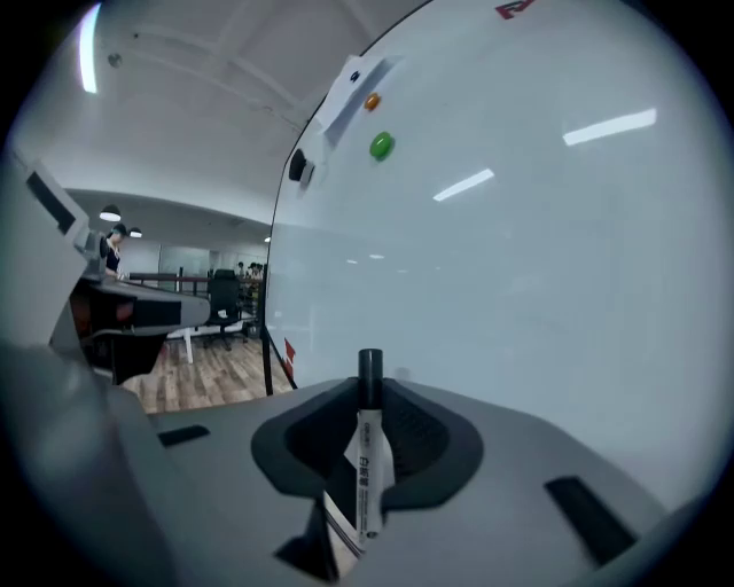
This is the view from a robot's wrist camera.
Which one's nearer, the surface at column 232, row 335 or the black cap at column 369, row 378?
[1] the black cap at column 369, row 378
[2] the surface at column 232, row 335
[1]
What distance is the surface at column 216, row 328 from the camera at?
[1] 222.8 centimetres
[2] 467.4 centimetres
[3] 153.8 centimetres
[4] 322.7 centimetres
[1]
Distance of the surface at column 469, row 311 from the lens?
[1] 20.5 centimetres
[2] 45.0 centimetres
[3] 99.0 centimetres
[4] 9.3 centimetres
[4]
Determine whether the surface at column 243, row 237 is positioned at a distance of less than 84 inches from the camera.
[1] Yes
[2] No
[2]
